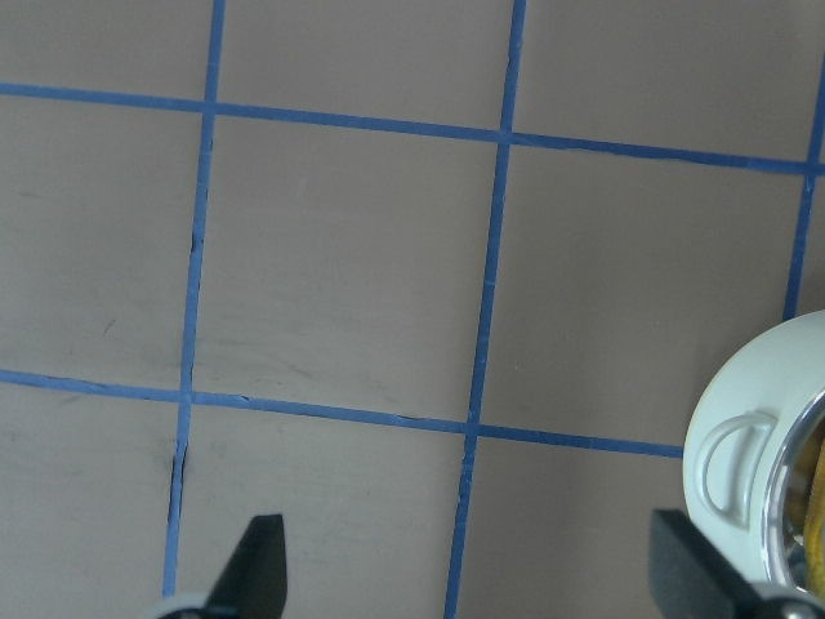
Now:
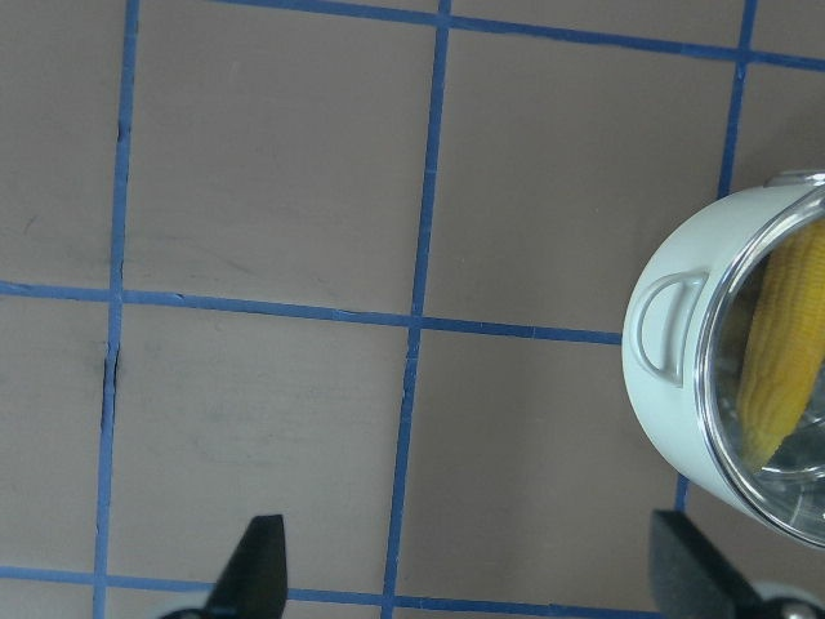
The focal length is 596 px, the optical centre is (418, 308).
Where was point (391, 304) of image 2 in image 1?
[448, 411]
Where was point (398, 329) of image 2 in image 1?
[455, 436]
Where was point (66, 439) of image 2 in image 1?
[135, 530]
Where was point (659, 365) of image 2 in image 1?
[723, 507]
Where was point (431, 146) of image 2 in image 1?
[490, 258]
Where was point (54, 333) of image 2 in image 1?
[127, 430]
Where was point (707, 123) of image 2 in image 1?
[773, 236]
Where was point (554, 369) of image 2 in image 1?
[611, 480]
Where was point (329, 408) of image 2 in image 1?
[385, 511]
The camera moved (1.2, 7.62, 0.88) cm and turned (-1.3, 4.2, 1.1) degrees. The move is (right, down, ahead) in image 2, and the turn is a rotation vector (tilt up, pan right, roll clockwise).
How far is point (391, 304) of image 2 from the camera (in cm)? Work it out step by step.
In image 1: (448, 411)
Lens distortion: small
Corrected for the turn = (448, 411) rotated by (1.3, -4.2, -1.1) degrees = (406, 397)
Shift in y = 397 - 304 = 93 px
Pixels from centre = 397 - 308 = 89 px
Depth = (focal length × move down - pixels from centre × move ahead) / shift = (596 × 7.62 - 89 × 0.88) / 93 = (4541.52 - 78.32) / 93 = 4463.2 / 93 = 48.0 cm
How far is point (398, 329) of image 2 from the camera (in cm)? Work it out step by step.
In image 1: (455, 436)
Lens distortion: small
Corrected for the turn = (455, 436) rotated by (1.3, -4.2, -1.1) degrees = (413, 421)
Shift in y = 421 - 329 = 92 px
Pixels from centre = 421 - 308 = 113 px
Depth = (focal length × move down - pixels from centre × move ahead) / shift = (596 × 7.62 - 113 × 0.88) / 92 = (4541.52 - 99.44) / 92 = 4442.08 / 92 = 48.3 cm
